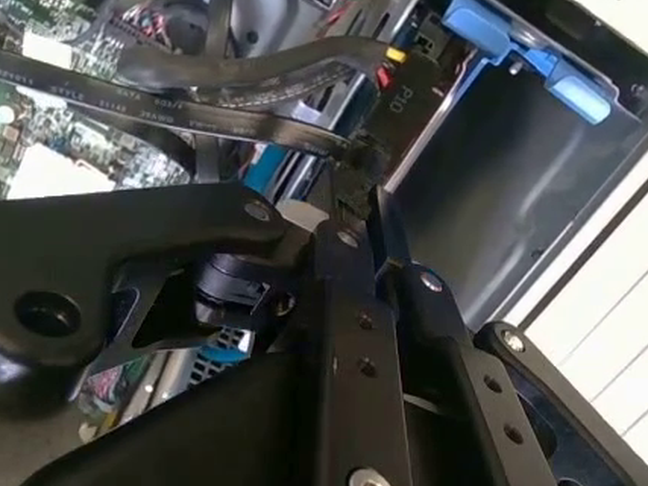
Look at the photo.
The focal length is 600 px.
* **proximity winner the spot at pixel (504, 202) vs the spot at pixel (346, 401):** the spot at pixel (346, 401)
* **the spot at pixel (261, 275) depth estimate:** 107 mm
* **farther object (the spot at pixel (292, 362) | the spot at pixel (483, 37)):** the spot at pixel (483, 37)
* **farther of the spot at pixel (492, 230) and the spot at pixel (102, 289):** the spot at pixel (492, 230)
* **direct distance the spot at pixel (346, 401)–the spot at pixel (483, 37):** 101 mm
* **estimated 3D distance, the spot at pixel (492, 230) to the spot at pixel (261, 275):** 122 mm
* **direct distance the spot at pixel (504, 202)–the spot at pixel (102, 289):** 162 mm
